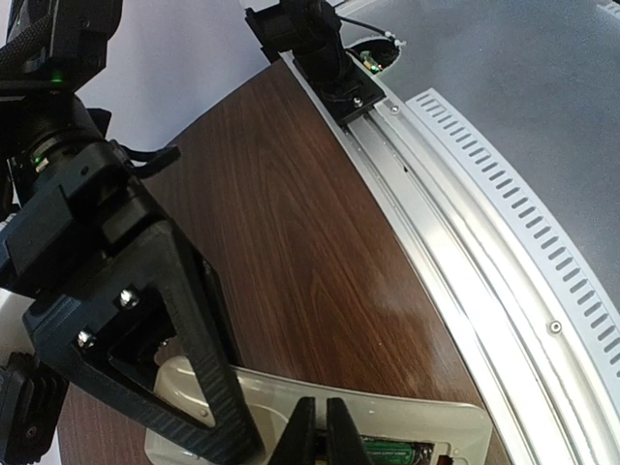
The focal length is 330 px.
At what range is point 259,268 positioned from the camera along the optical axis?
1.127 ft

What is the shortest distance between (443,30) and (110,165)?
18.06 inches

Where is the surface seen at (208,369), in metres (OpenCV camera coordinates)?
(-0.033, 0.039, 0.090)

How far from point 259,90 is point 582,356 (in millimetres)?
543

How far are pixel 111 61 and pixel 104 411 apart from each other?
0.575 meters

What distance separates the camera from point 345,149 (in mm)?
357

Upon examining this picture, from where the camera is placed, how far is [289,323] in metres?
0.303

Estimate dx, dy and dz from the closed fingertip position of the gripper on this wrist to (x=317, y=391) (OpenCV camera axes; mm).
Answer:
(-1, -4, 7)

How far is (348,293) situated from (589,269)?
21.1 cm

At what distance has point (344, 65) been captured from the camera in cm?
37.9

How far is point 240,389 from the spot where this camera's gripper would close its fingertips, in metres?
0.027

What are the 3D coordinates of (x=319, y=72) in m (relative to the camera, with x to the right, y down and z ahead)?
(0.001, -0.218, 0.381)

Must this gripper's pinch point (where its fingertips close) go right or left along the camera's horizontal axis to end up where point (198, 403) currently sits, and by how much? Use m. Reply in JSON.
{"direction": "left", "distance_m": 0.041}

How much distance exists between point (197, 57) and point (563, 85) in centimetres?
56.3

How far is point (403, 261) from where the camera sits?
0.278 metres

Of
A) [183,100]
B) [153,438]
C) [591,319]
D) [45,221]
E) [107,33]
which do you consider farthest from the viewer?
[183,100]

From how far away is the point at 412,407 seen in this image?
99 mm

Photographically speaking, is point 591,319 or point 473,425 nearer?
point 473,425

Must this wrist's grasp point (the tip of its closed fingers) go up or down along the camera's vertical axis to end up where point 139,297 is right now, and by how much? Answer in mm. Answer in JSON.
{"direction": "up", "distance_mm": 36}

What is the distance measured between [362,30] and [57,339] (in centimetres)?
53.7

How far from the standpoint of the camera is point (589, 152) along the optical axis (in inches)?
8.90

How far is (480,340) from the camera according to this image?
0.223m

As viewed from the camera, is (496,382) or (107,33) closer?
(107,33)

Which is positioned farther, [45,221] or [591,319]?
[591,319]

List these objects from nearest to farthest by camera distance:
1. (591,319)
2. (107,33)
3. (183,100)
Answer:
1. (107,33)
2. (591,319)
3. (183,100)

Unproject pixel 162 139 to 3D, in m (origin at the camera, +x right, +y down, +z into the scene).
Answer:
(-0.317, -0.209, 0.589)

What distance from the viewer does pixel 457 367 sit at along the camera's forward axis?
22.3 centimetres
